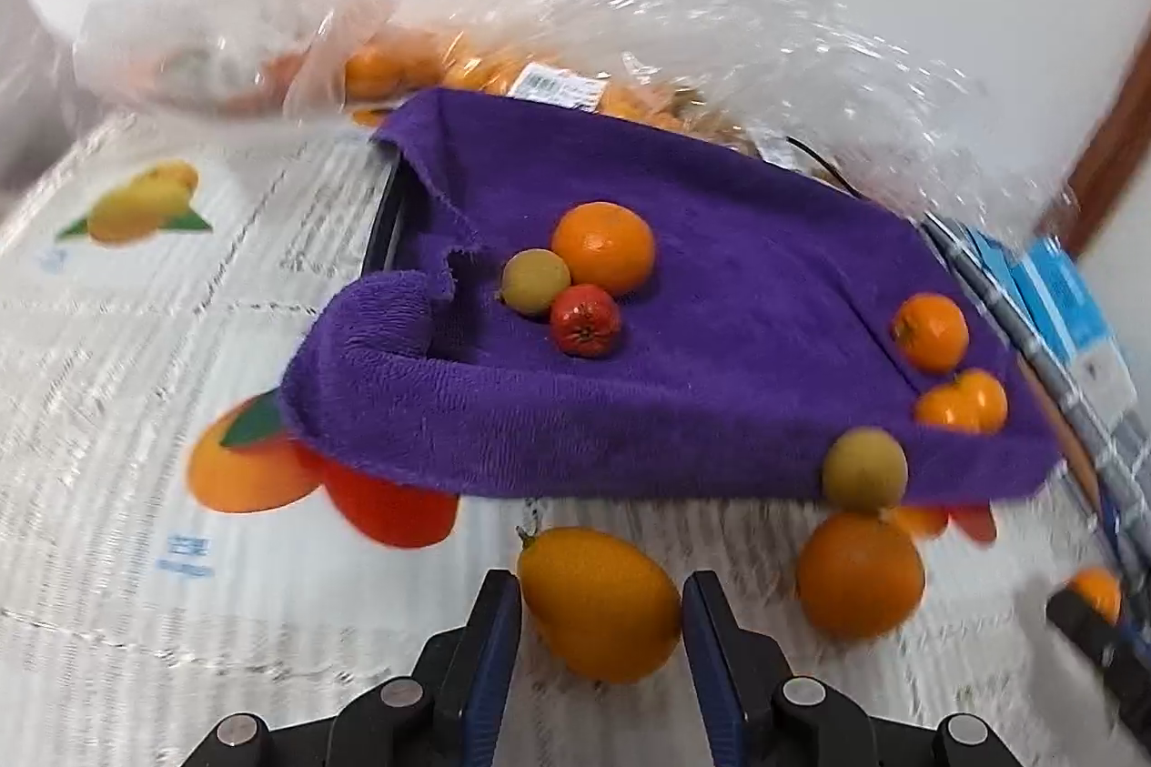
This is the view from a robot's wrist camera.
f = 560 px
When the purple towel-lined tray @ [758, 348] is dragged toward the photo's centre, which side of it leads, right or left?
Answer:
left
If the small red fruit @ [581, 315] were pushed toward the right edge of the photo, would it get horizontally farther from the orange @ [860, 570]?
Answer:
no
To line the orange @ [860, 570] up vertically with the small red fruit @ [581, 315] in the picture, must the orange @ [860, 570] slide to the right?
Answer:
no
Working up from the photo's lower edge, would the small tan fruit @ [536, 274] be met sooner than the orange @ [860, 570]?
Answer:
no
